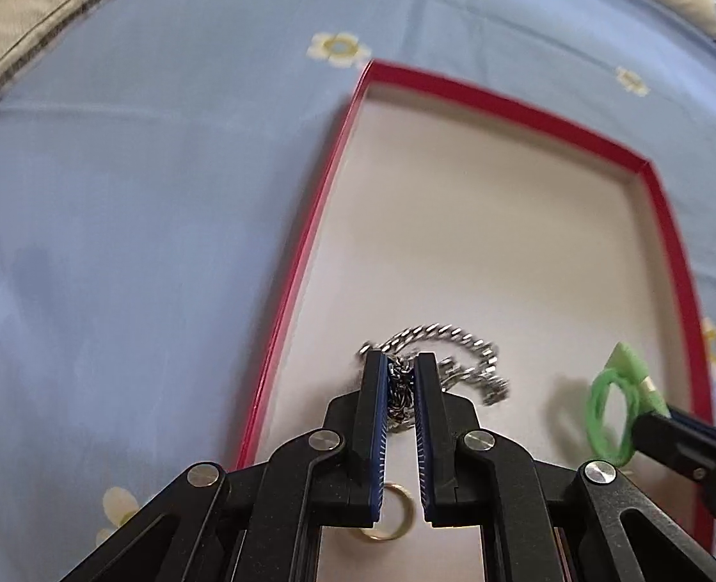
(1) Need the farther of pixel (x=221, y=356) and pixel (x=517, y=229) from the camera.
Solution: pixel (x=517, y=229)
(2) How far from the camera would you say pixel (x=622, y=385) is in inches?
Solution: 5.4
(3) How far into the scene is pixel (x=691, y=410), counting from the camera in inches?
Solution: 5.7
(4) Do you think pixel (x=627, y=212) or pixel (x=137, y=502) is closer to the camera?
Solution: pixel (x=137, y=502)
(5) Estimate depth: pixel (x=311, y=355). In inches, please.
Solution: 6.1
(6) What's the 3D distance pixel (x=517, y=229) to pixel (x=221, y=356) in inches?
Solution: 6.3
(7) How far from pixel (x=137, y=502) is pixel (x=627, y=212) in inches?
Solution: 12.4
